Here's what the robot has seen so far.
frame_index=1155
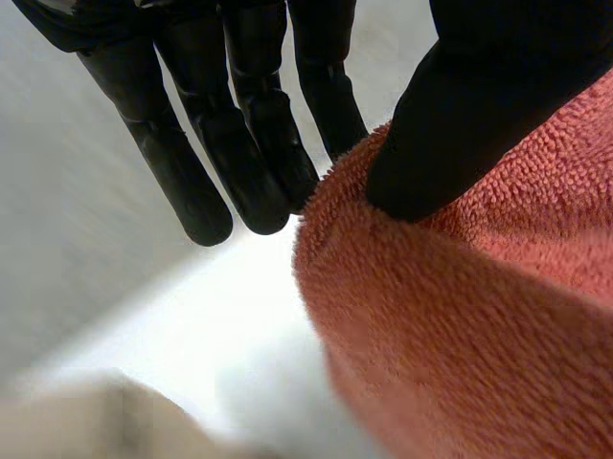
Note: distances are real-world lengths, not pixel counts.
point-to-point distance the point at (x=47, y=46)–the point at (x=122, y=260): 0.285 metres
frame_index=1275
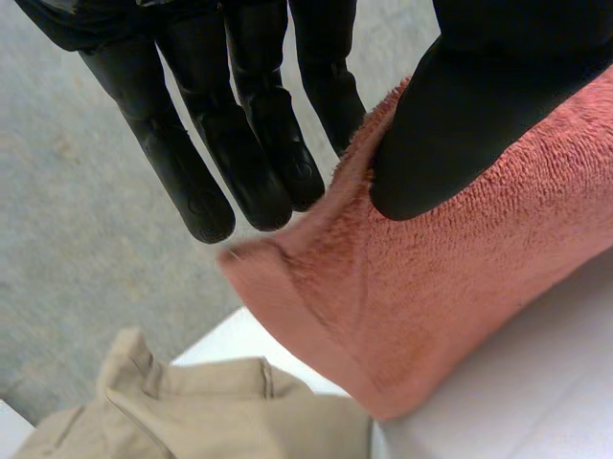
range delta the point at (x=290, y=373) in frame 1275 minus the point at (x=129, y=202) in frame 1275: -0.228 metres
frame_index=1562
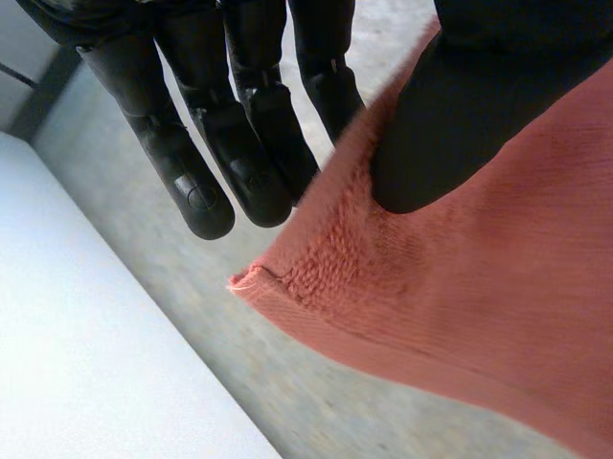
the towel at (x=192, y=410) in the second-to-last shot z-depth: 0.302 metres
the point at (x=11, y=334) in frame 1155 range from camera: 0.477 metres
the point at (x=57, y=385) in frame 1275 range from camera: 0.637 metres
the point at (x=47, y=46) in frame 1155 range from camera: 0.458 metres
